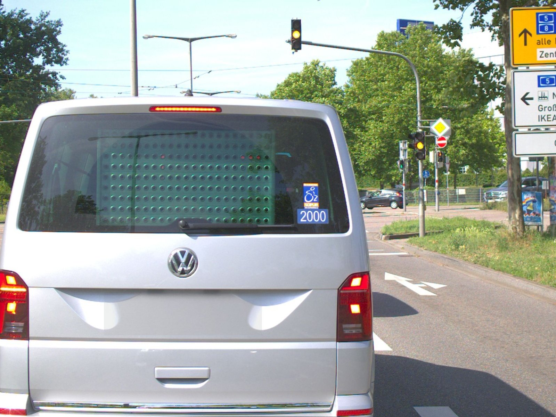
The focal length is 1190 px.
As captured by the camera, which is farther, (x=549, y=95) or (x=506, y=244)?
(x=506, y=244)

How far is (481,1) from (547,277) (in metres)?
12.7

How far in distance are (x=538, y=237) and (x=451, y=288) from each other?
29.3 feet

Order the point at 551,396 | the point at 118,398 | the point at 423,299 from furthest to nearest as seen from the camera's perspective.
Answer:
the point at 423,299 → the point at 551,396 → the point at 118,398

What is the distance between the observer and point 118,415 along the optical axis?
5.42m

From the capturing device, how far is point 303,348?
5401 millimetres

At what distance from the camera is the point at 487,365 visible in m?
10.5

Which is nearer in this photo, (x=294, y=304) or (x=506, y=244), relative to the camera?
(x=294, y=304)

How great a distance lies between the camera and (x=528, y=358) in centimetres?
1088

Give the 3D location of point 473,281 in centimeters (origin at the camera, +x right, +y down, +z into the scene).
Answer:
(333, 124, 2034)

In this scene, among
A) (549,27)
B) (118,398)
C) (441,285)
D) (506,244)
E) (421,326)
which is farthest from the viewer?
(506,244)

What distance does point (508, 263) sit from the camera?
2188 centimetres

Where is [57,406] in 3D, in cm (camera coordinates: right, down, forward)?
(-100, 89, 539)

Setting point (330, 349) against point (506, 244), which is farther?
point (506, 244)

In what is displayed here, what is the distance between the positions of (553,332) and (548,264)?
8.77 m

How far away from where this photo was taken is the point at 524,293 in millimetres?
17968

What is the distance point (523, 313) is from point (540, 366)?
454 centimetres

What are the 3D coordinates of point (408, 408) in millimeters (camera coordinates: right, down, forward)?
(915, 1393, 8363)

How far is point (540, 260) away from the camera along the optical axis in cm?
2237

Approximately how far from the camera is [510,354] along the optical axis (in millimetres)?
11146

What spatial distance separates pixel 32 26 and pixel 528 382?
73.5m

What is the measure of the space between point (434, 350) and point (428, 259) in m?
15.1

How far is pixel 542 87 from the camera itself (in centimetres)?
2342
